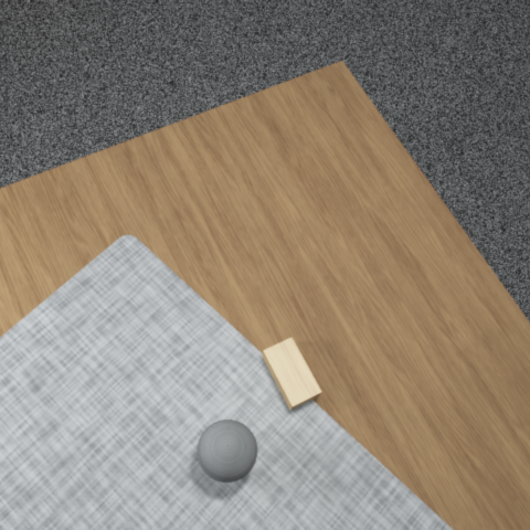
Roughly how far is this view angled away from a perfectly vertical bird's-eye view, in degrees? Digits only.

25

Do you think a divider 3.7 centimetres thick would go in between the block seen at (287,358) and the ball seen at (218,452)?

Yes.

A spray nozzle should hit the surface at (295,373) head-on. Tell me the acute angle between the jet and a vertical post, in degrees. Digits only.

0

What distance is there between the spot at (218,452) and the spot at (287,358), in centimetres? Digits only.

14.7

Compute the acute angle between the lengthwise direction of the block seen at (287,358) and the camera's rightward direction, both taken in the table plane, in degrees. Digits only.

63

